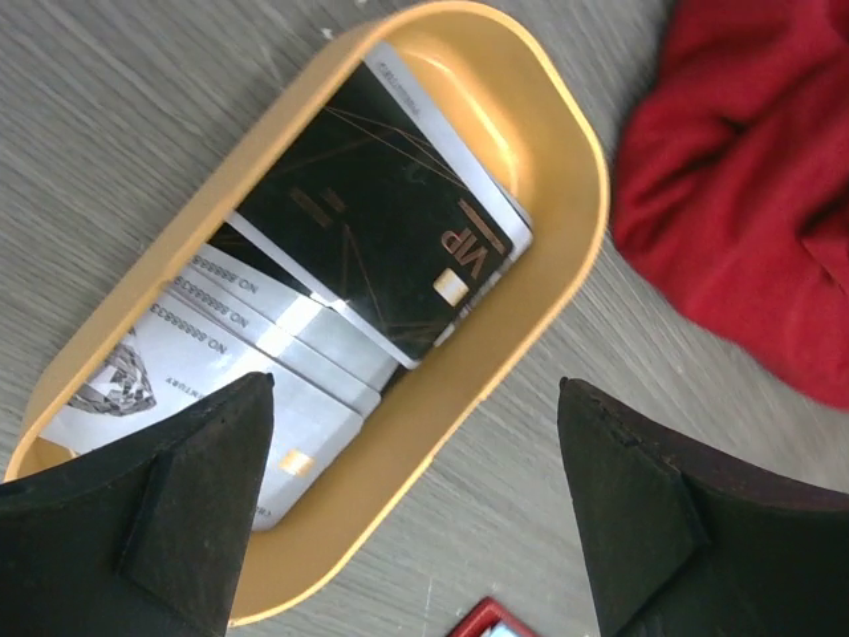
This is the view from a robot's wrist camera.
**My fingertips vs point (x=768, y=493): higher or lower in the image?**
higher

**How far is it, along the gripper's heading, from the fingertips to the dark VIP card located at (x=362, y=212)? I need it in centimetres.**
5.1 cm

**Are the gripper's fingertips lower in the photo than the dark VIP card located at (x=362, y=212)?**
yes

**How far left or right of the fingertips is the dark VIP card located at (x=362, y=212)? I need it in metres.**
0.015 m left

